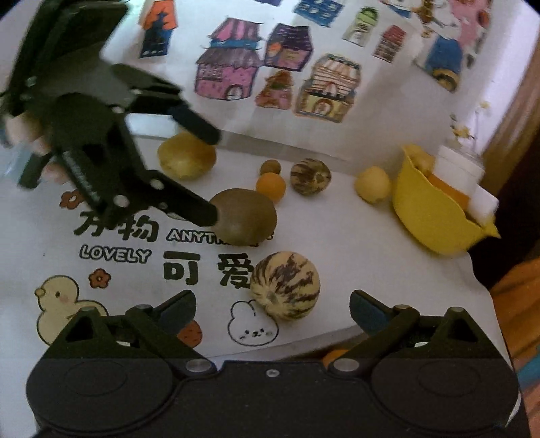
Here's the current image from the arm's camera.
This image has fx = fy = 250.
Question: To bring the large yellow-green fruit near (184, 157) horizontally closer to the striped pale melon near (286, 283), is moving it rightward in the image the wrong way? Answer in JSON.
Answer: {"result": "no"}

Question: Sweeping upward from the bottom border of the picture, would the striped pale melon be reached after the large yellow-green fruit near (184, 157)? Answer in JSON.
Answer: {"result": "no"}

Question: If this camera image were flipped horizontally twice, which side of the striped pale melon would the large yellow-green fruit near (184, 157) be on: right or left? Answer in JSON.
Answer: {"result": "left"}

